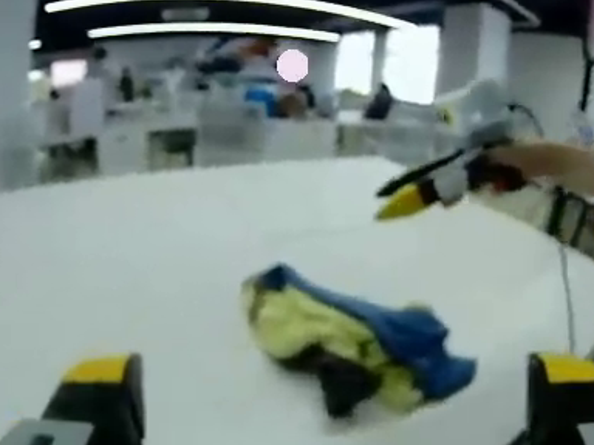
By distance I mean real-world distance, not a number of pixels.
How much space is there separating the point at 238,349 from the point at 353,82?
656.5 cm

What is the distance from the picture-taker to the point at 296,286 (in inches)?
18.66

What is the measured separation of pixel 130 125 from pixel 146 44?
16.522ft

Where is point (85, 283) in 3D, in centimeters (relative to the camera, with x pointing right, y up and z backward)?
(-38.1, -10.8, -49.3)

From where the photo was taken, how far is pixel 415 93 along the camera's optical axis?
5.50 metres

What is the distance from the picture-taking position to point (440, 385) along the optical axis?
0.33 metres

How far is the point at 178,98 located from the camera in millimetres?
2185

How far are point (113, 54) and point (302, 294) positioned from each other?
731.9cm

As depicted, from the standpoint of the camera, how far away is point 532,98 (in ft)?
12.87

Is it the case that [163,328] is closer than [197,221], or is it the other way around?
[163,328]

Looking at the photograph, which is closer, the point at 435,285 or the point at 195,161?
the point at 435,285

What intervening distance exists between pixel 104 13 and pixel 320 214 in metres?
6.33

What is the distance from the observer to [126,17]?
4800mm

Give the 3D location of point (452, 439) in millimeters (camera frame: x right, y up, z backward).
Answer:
(161, -238, -269)

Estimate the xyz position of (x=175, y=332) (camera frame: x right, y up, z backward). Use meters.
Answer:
(-0.173, -0.153, -0.421)

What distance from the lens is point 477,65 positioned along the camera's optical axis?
11.746ft

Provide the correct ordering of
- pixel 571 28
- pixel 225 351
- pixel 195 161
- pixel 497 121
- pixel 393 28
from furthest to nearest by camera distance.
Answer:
pixel 393 28, pixel 571 28, pixel 195 161, pixel 225 351, pixel 497 121

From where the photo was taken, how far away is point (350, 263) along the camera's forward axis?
0.62 meters

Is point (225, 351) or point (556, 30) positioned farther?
point (556, 30)

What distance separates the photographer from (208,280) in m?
0.54

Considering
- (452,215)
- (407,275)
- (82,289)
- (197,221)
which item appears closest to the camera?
(82,289)

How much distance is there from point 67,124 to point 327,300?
2.59 meters

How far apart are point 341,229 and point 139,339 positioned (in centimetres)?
49.9
